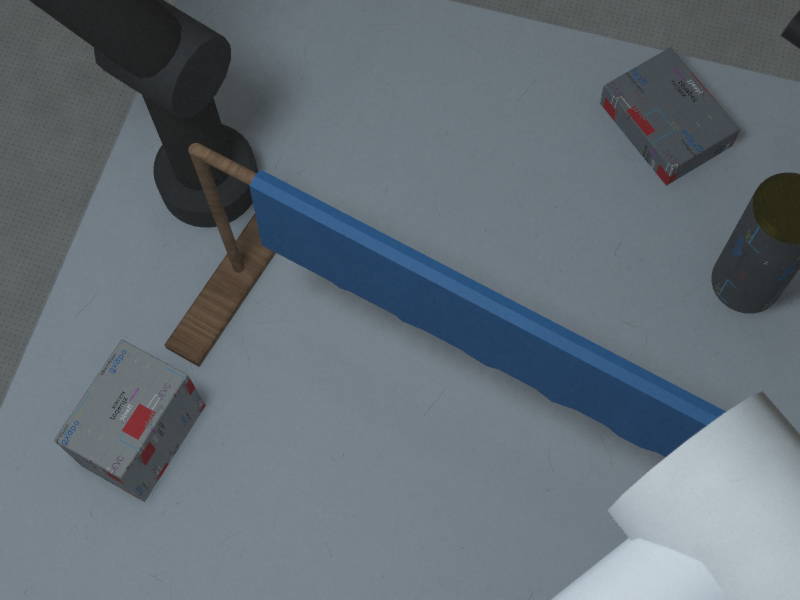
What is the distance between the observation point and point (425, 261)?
0.71 metres

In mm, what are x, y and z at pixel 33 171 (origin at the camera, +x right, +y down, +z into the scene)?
(-585, -205, 1930)

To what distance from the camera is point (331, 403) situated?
89.5 cm

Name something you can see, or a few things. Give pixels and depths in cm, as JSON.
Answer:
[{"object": "box", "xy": [131, 420], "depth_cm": 81.6}]

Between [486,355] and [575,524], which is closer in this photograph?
[486,355]

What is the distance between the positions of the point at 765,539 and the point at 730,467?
2.3 cm

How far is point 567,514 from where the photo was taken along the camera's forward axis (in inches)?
33.89

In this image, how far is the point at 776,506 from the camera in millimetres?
364

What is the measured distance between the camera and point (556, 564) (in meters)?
0.85

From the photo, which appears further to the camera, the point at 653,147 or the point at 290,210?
the point at 653,147

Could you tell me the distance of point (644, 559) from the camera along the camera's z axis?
14.91 inches

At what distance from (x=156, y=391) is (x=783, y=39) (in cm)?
149.7

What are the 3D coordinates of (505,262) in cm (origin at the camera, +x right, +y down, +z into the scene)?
(8.1, -2.9, 93.4)

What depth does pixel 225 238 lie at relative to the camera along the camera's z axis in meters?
0.86

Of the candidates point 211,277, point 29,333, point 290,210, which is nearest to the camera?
point 290,210

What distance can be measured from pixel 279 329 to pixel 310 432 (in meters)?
0.09

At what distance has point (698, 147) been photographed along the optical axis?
3.072 ft

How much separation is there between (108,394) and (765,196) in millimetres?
461
